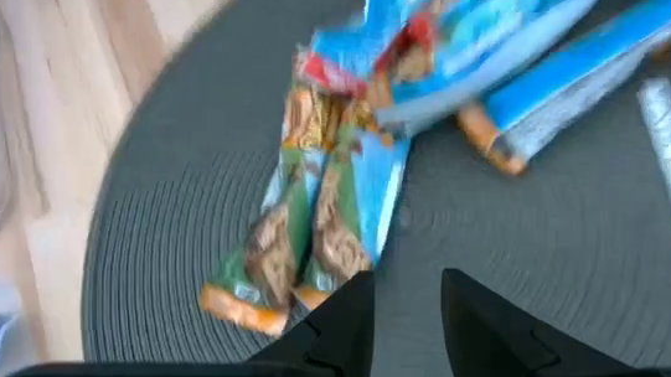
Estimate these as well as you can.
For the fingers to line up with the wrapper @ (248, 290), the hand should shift 7.1 cm left.
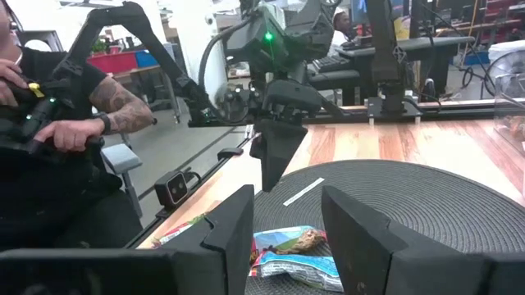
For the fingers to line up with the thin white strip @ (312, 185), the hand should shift 7.3 cm right.
